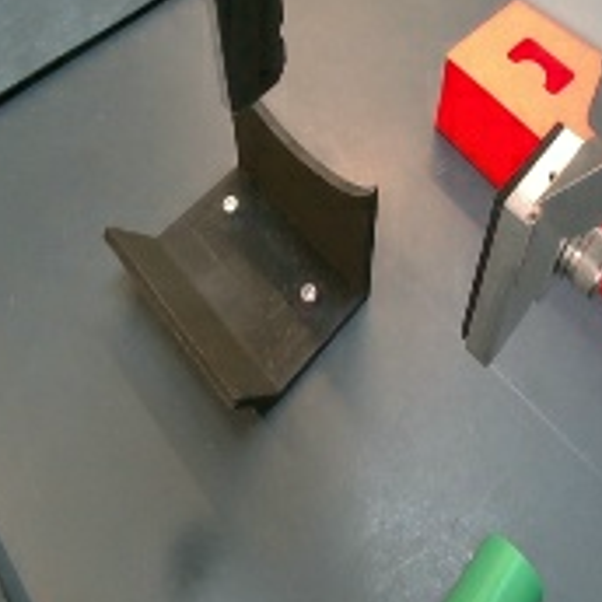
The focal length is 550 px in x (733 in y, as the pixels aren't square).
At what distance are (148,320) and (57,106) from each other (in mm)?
175

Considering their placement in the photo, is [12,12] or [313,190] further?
[12,12]

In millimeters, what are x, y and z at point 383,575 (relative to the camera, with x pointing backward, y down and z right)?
(-271, 103, 41)

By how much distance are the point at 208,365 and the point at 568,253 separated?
0.206 meters

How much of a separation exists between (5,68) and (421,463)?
37.5 centimetres

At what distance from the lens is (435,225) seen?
1.197 ft

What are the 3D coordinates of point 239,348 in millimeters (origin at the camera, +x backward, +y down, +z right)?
(-320, 21, -35)

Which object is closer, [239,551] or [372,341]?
[239,551]

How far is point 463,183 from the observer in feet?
1.246

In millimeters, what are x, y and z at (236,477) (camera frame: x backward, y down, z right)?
(-297, 71, -34)

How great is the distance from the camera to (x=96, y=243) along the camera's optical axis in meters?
0.369

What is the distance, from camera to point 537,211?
0.331 ft

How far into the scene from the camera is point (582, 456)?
292mm

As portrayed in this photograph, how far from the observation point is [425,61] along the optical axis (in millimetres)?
437

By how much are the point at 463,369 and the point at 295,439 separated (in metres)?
0.103

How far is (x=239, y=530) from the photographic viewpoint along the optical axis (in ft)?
0.932

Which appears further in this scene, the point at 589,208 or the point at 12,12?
the point at 12,12

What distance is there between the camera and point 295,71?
43.6 centimetres

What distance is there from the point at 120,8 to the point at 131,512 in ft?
1.052

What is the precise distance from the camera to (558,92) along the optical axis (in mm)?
364

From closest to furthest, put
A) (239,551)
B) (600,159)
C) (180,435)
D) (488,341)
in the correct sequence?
(600,159)
(488,341)
(239,551)
(180,435)

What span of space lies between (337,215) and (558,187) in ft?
0.713

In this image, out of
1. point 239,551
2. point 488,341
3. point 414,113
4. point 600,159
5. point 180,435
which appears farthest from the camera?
point 414,113
